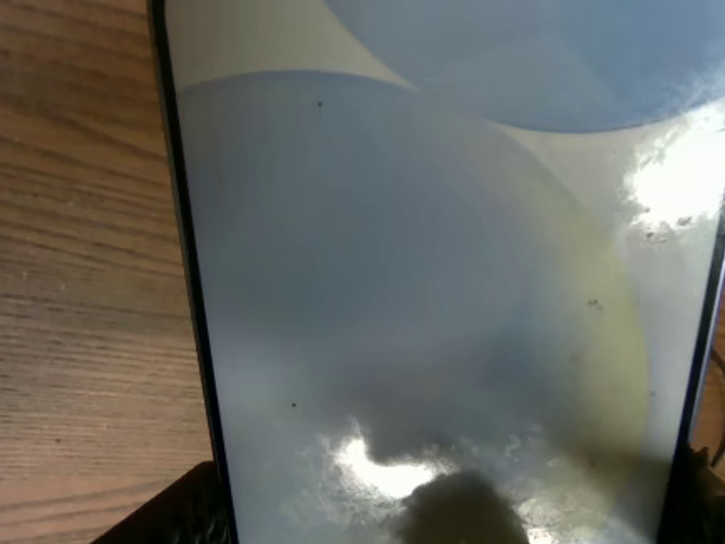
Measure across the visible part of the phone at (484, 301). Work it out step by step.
True span ≈ 7.6 cm
Endpoints: (191, 301), (717, 301)
Span in pixels = 717 − 191 = 526 px
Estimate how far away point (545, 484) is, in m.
0.088
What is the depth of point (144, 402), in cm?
24.9
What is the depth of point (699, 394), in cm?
8.4
